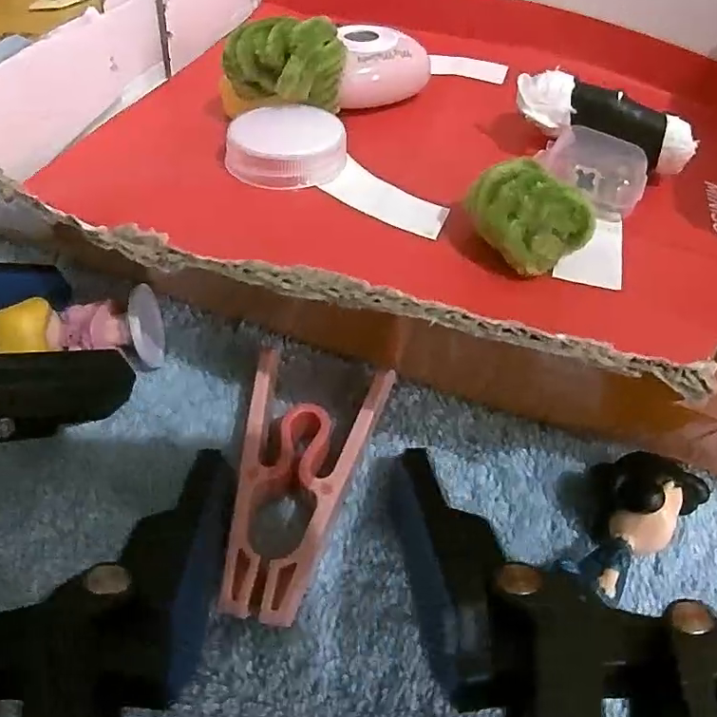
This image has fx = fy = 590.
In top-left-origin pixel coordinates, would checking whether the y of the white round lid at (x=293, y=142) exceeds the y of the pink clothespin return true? No
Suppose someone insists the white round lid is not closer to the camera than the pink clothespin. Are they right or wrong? Right
